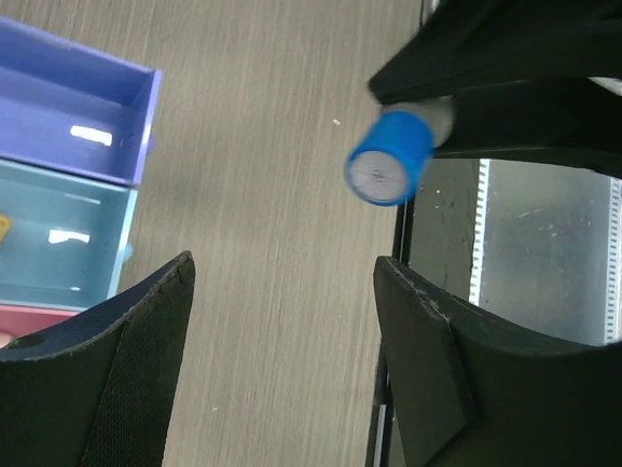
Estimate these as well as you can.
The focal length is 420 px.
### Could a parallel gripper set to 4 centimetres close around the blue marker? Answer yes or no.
yes

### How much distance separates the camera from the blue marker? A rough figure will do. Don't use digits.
fifteen centimetres

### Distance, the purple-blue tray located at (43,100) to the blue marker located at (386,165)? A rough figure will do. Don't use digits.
twenty-six centimetres

